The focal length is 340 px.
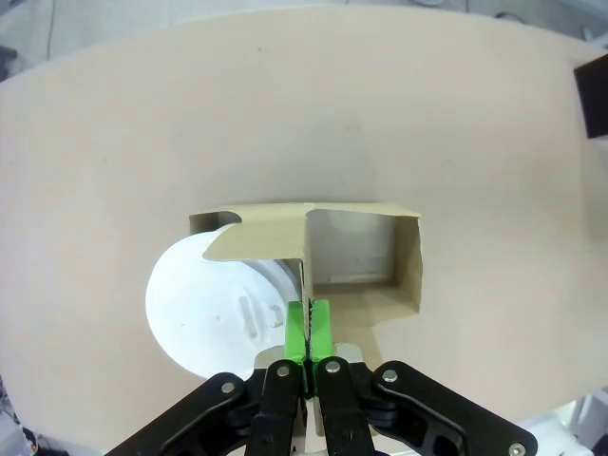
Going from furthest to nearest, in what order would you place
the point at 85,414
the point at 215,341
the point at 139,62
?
the point at 85,414 → the point at 139,62 → the point at 215,341

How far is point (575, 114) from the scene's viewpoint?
14.72 inches

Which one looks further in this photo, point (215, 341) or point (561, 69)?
point (561, 69)

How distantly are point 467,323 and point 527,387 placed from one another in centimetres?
17.2

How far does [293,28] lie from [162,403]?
0.51 metres

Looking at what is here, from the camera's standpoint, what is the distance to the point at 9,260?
0.38 meters

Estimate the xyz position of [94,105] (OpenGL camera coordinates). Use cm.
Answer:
(-27.0, 16.4, -36.7)

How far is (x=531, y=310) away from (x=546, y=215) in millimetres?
131

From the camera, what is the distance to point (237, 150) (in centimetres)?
37.5

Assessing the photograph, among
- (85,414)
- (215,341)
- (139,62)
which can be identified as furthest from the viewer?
(85,414)

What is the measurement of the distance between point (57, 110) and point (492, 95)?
0.58 m

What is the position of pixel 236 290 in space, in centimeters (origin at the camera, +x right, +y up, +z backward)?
(-4.3, -3.6, -21.3)

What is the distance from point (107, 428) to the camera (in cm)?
39.9

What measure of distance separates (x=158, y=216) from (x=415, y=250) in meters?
0.29

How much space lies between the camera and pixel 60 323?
38.7cm

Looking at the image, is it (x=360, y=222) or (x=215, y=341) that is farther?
(x=360, y=222)

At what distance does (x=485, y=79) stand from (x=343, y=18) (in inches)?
7.75

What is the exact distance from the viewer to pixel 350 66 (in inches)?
14.53

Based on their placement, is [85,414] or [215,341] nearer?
[215,341]

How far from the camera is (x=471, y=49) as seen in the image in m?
0.37

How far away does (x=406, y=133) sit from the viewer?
0.38m

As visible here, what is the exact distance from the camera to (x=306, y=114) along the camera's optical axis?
373 millimetres

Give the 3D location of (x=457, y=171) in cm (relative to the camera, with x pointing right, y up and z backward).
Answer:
(18.3, 7.3, -37.9)
